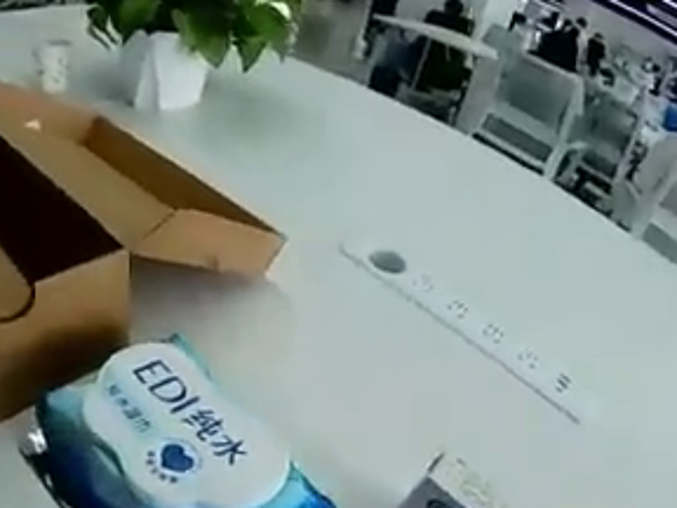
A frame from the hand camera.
Checking: how far is the spot at (15,78) from my camera right now in centimeters? 71.4 cm
Camera-to-spot at (327,95) range in centimeters? 97.4 cm
Is it the spot at (278,245) or the spot at (45,283) that's closer to the camera? The spot at (45,283)
what is distance of the spot at (128,492) to the camera
(Unit: centimeters) 18.1 cm
I need to know: is the spot at (332,271) nearer the camera than the spot at (330,12) is? Yes or no? Yes
